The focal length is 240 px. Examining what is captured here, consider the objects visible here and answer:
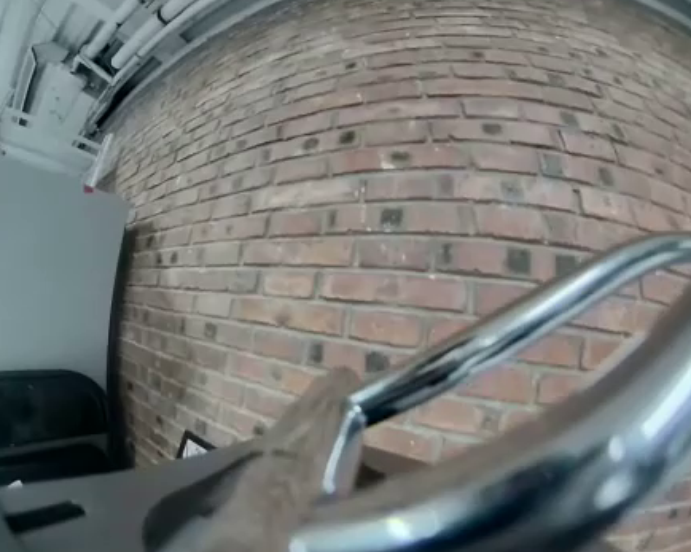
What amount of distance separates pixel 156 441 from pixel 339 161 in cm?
85.2

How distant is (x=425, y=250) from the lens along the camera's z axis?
379mm

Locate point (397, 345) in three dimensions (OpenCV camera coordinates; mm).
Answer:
(80, 104, 357)

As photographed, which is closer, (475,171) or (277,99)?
(475,171)

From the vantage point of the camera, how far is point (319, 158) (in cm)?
47.2

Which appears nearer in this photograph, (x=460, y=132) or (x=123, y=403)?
(x=460, y=132)

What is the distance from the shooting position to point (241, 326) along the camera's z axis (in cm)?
43.8

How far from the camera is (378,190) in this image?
0.42 metres

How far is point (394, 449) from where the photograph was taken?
12.52 inches

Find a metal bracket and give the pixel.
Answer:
[241, 540]

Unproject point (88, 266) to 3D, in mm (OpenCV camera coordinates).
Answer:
(-691, -61, 436)

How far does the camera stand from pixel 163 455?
0.42m

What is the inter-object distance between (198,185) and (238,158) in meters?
0.14

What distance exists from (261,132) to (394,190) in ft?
1.21

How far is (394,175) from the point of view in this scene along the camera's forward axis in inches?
16.56

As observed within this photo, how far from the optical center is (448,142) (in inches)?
16.04

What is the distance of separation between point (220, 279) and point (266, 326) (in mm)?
164
